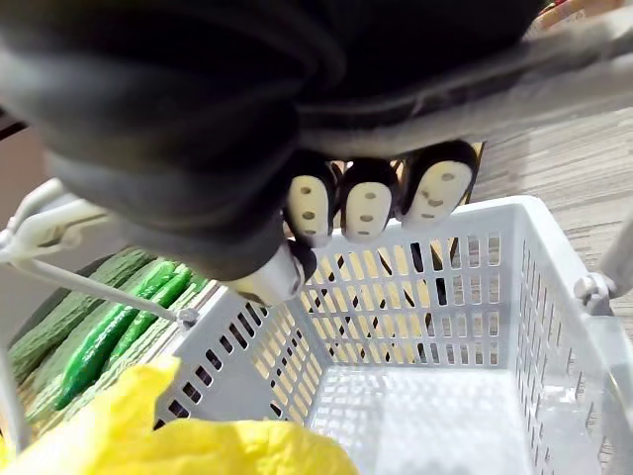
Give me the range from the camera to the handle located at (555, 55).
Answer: 5.1 centimeters.
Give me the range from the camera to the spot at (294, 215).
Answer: 9.4 centimeters.
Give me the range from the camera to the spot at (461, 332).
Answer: 29.8 centimeters.
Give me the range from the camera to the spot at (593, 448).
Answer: 11.0 centimeters.
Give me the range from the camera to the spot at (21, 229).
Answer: 15.2 centimeters.
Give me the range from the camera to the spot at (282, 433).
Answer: 11.7 centimeters.
